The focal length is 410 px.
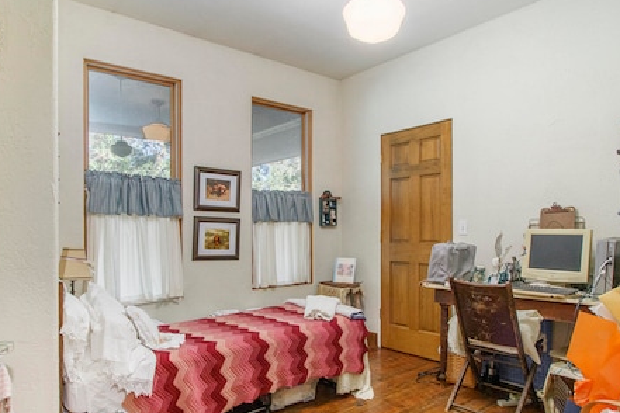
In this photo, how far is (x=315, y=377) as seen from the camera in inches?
108

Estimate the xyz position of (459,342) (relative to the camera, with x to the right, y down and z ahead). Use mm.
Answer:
(1083, 989, 2887)

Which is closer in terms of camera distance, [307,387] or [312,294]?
[307,387]

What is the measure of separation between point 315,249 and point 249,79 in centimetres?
181

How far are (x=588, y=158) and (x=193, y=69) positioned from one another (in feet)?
10.3

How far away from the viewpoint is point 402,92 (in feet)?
13.2

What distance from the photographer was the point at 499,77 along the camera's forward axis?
3.32 m

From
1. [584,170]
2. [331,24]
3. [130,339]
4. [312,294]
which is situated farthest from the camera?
[312,294]

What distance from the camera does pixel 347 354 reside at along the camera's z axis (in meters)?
2.89

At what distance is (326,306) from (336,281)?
1290mm

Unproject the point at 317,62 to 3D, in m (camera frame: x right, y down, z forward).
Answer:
(0.07, -1.43, 4.21)

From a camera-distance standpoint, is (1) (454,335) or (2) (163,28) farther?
(2) (163,28)

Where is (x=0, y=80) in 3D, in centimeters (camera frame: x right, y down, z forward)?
(-111, -45, 154)

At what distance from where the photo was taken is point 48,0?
64.8 inches

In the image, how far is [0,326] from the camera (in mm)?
1483

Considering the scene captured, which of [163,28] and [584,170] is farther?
[163,28]

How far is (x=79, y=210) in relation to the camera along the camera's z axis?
2.99m

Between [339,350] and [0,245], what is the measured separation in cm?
210

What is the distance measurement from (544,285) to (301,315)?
173 centimetres

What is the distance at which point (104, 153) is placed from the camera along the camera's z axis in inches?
126

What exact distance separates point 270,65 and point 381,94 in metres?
1.15

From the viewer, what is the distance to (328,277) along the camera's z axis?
14.5 ft

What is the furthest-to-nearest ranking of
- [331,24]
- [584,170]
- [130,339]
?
[331,24], [584,170], [130,339]
